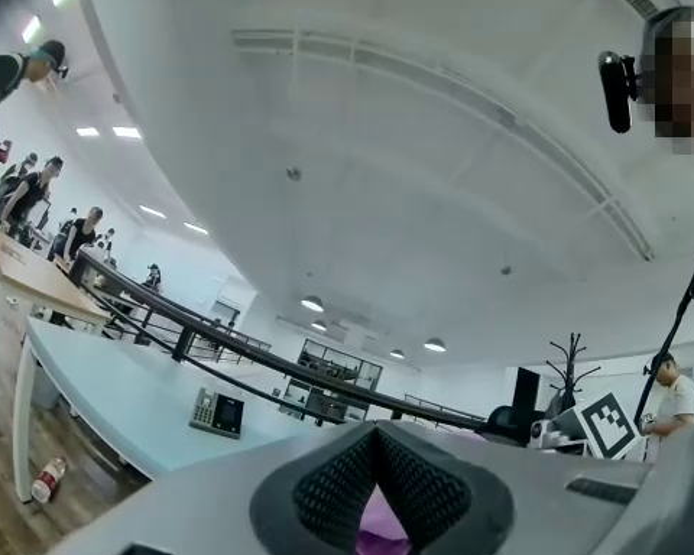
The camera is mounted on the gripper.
Calculate the distance from point (265, 217) to point (253, 239).
1) 0.58 m 2) 2.04 m 3) 0.88 m 4) 1.34 m

1

Now find how far point (527, 340) is from point (518, 344).
1) 0.05 m 2) 0.11 m 3) 0.23 m

3

Please report the distance between the lens and point (509, 392).
1) 7.97 m 2) 3.71 m 3) 5.44 m 4) 11.69 m

2

